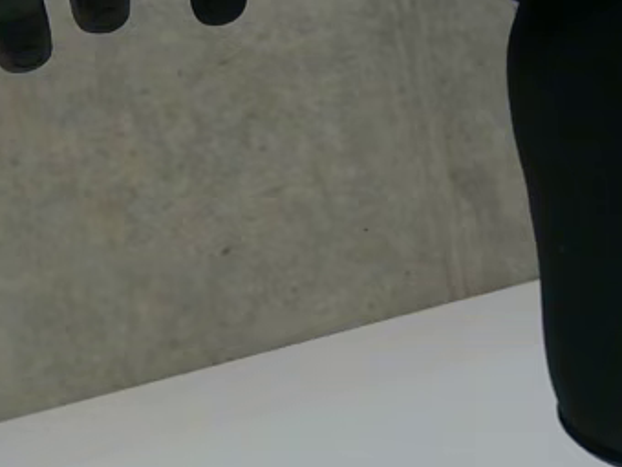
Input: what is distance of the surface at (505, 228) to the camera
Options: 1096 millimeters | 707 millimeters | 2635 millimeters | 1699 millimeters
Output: 707 millimeters
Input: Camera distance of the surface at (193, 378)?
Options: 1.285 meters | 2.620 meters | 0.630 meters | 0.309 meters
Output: 0.630 meters
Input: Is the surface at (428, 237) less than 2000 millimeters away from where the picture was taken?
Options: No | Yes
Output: Yes
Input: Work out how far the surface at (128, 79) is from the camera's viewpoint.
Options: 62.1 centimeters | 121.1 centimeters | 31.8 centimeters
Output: 62.1 centimeters
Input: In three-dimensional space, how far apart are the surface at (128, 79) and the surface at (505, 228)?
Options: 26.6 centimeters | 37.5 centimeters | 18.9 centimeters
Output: 37.5 centimeters
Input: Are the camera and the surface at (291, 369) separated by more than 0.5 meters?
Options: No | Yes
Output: Yes
